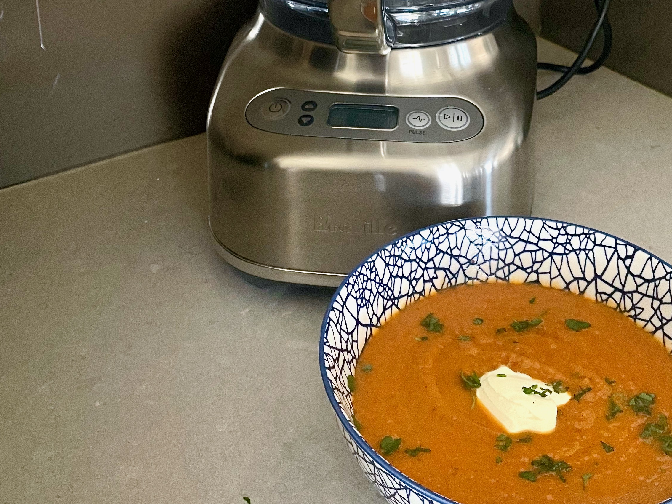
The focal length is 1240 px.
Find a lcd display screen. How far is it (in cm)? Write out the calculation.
Pixel: (362, 116)
Edges: (327, 115), (398, 116)
Span in pixels = √((398 - 327)² + (116 - 115)²) = 71 px
Real span ≈ 4.3 cm
Depth = focal length · real span / span in pixels = 1240 · 4.3 / 71 = 75.1 cm
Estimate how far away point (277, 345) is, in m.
0.774
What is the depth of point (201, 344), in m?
0.774
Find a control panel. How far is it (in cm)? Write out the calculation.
Pixel: (363, 116)
Edges: (245, 111), (481, 122)
Span in pixels = √((481 - 245)² + (122 - 111)²) = 236 px
Real span ≈ 14.4 cm
Depth = focal length · real span / span in pixels = 1240 · 14.4 / 236 = 75.7 cm
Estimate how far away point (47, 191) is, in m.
0.907
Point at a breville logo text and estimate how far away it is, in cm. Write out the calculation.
Pixel: (354, 227)
Edges: (313, 224), (396, 229)
Span in pixels = √((396 - 313)² + (229 - 224)²) = 83 px
Real span ≈ 5.0 cm
Depth = focal length · real span / span in pixels = 1240 · 5.0 / 83 = 74.7 cm
